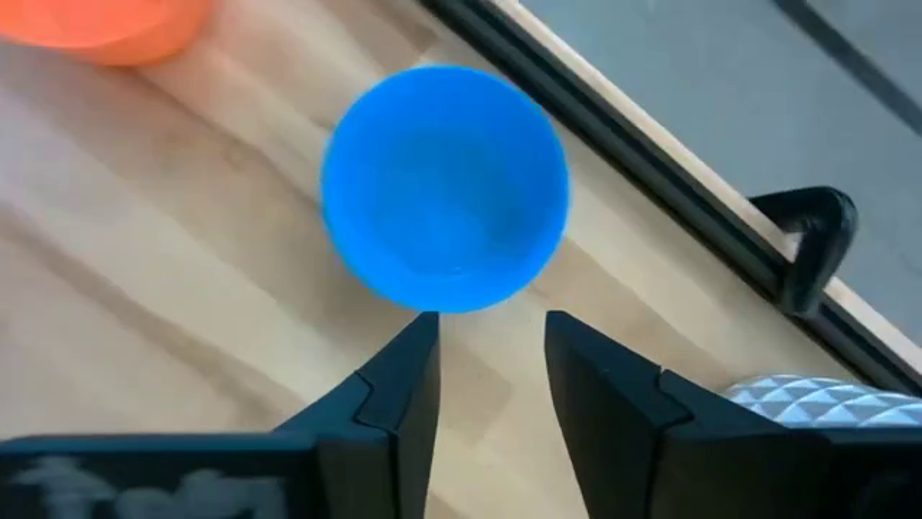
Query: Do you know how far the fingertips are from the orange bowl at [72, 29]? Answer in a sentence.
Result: The gap is 0.291 m.
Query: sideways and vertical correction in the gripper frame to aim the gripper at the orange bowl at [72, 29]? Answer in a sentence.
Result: It's 0.216 m left and 0.082 m up in the gripper's frame.
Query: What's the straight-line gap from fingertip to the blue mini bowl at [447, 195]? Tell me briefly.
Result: Around 0.169 m, I'd say.
